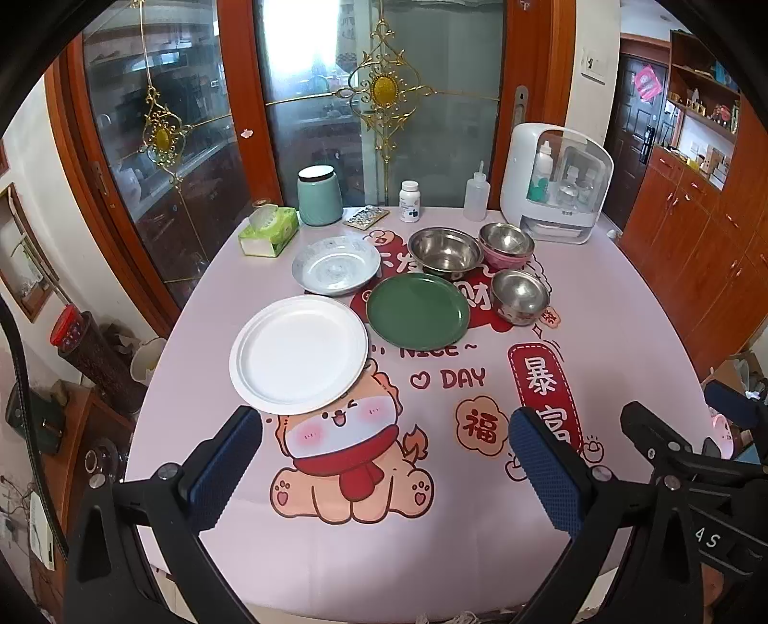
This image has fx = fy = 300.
[request] Could you tell me whether the green plate at pixel x=414, y=310 would fit into a gap 80 mm wide?
[reply] no
[request] how far away is the green plate at pixel x=414, y=310 from the camera in this shot
A rough figure will do.
[reply] approx. 510 mm
[request] The pink bowl at pixel x=499, y=260 vs the round white plate at pixel x=300, y=354, which is nearer the lens?
[reply] the round white plate
[request] Tell me the distance between the round white plate at pixel x=300, y=354 and the green plate at pixel x=414, y=310. A rough figure will do.
[reply] approx. 207 mm
